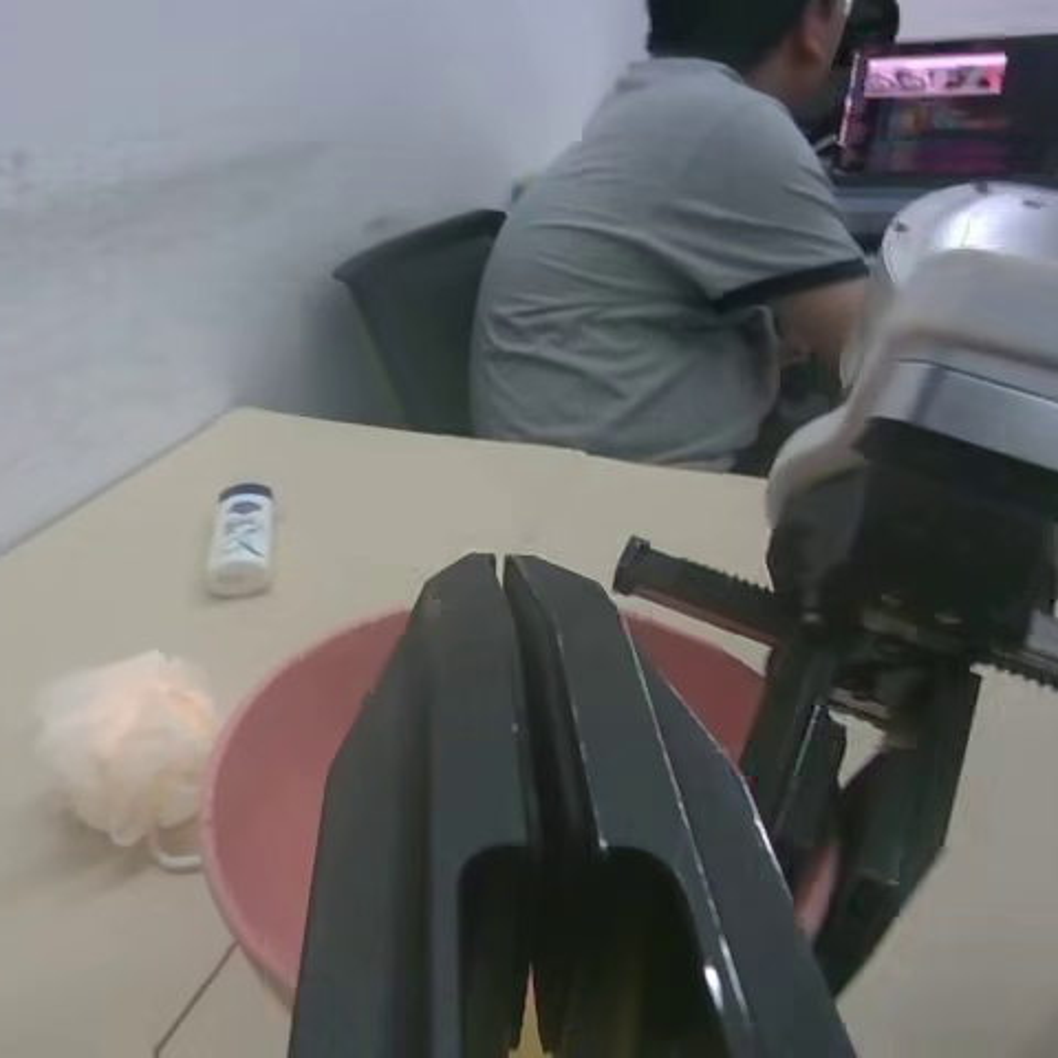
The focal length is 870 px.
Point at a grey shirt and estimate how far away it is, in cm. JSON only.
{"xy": [662, 243], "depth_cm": 88.6}
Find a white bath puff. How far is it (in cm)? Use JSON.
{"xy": [128, 737], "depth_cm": 40.3}
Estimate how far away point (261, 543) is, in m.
0.679
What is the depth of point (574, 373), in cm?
96.8
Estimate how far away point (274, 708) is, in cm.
25.2
